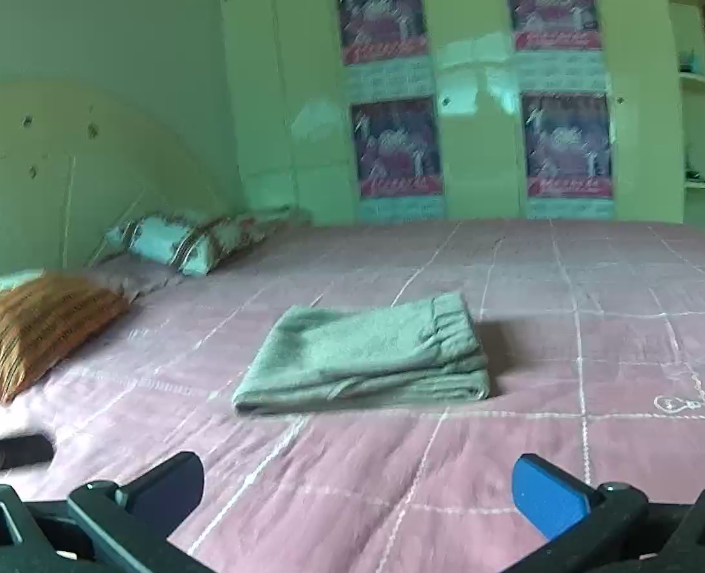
Query: Need depth of the spot at (289, 173) from the camera. Reply in plain English.
Result: Roughly 231.2 centimetres.
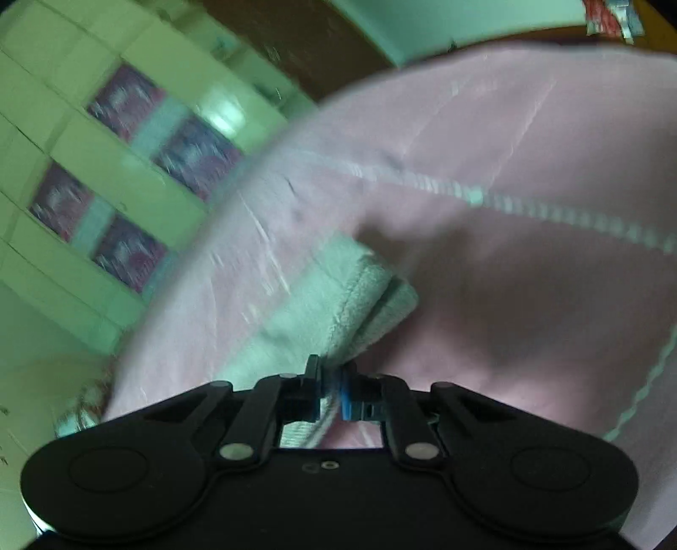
Query: Need depth of the spot at (439, 85) from the camera. Reply in plain English.
Result: Roughly 35.2 centimetres.
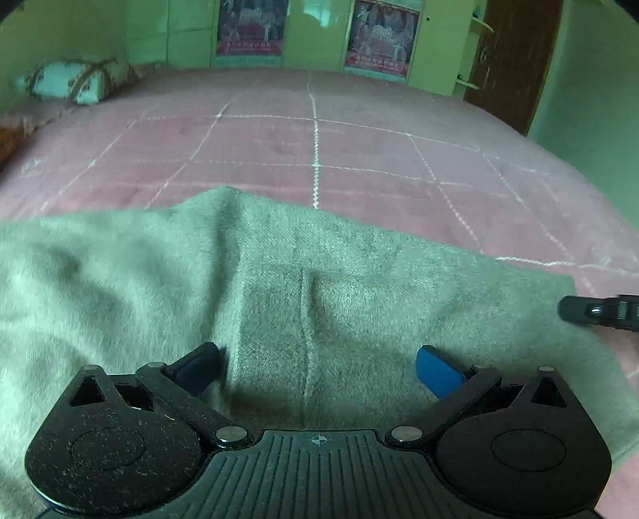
Query: Need depth of the spot at (191, 285) from the camera. Reply in plain English.
Result: Roughly 14.6 centimetres.
